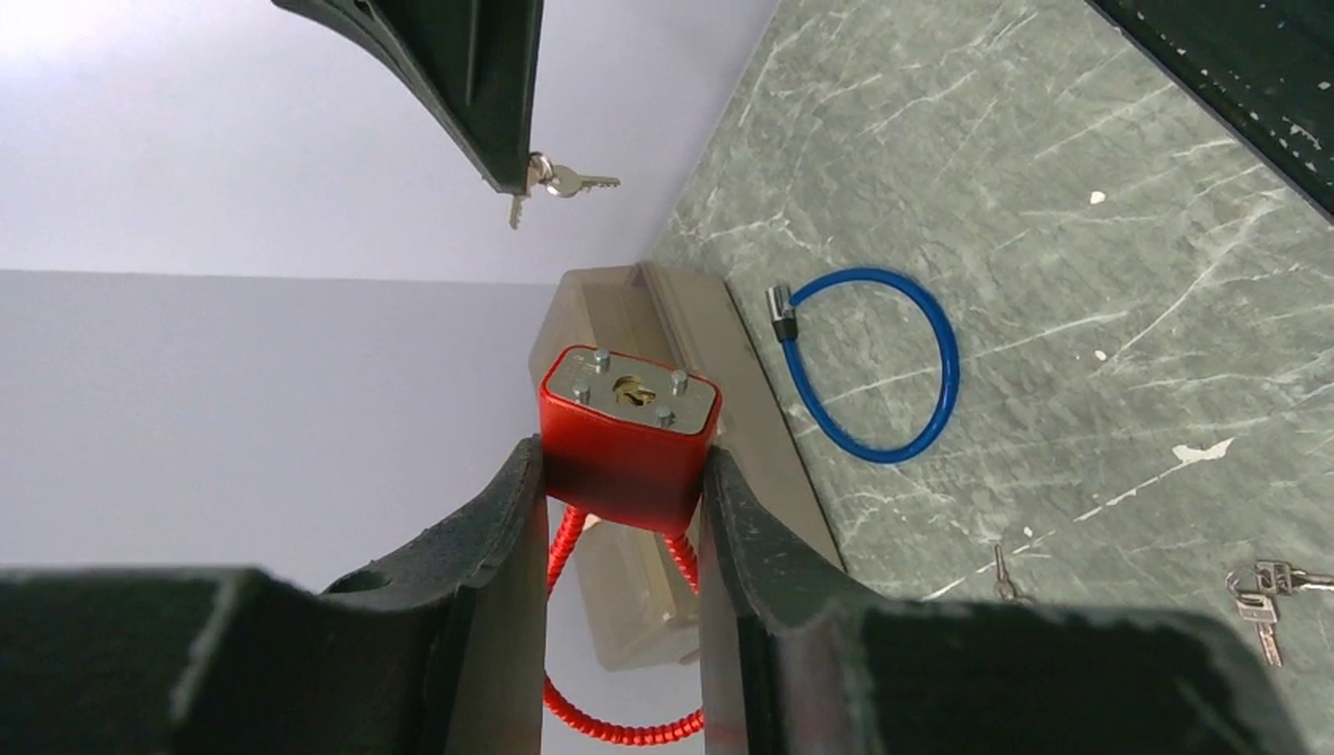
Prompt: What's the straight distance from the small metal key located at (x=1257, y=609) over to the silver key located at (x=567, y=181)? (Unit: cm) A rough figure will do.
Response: roughly 45 centimeters

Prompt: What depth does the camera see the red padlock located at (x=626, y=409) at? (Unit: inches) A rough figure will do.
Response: roughly 5 inches

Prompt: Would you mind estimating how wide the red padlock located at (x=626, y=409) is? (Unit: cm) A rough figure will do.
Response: roughly 3 centimeters

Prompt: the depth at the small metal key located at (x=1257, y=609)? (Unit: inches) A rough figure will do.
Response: roughly 15 inches

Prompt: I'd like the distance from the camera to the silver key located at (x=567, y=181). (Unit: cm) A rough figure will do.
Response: roughly 28 centimeters

